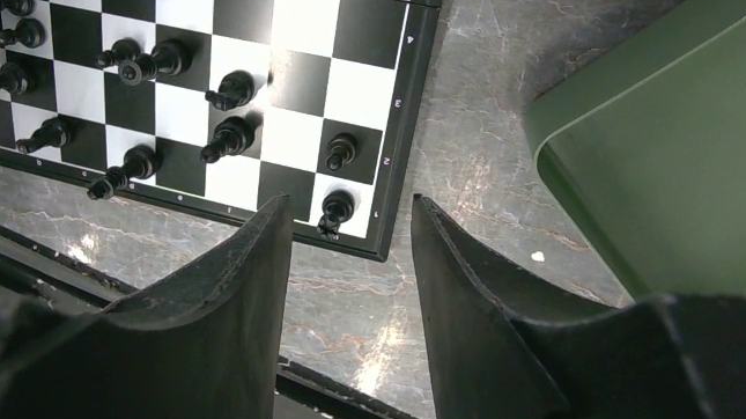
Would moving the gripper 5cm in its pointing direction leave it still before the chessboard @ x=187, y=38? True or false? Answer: true
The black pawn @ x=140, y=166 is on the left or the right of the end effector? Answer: The answer is left.
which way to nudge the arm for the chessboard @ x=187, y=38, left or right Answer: I'm going with left.
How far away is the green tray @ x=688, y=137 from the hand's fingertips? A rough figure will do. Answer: Looks like 19cm.
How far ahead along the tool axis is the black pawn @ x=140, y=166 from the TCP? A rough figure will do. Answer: That'd be 9cm.
